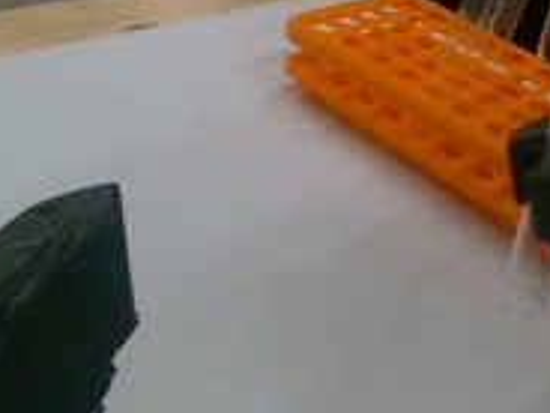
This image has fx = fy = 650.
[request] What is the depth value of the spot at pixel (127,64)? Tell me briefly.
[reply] About 0.427 m from the camera.
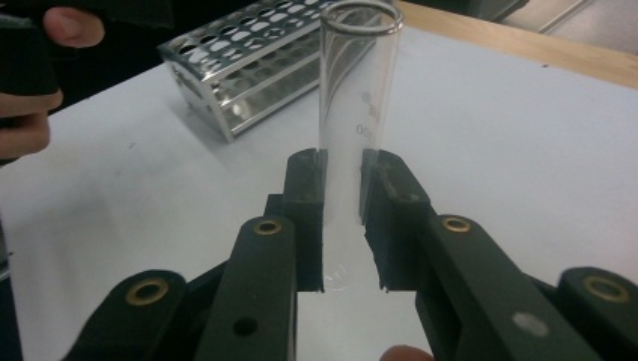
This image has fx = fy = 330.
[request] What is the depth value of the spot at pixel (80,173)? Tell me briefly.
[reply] About 0.327 m from the camera.
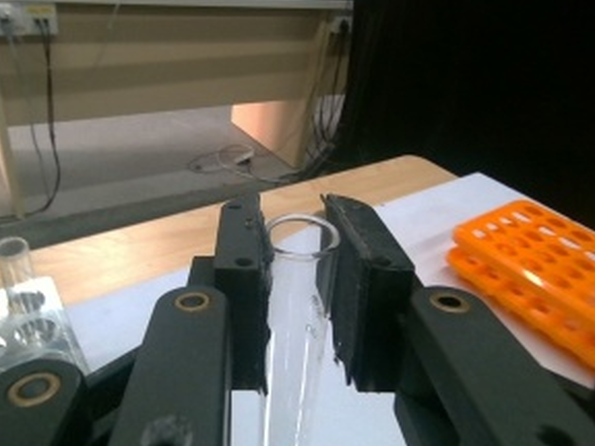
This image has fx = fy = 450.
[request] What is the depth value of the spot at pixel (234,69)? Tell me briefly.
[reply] About 1.664 m from the camera.
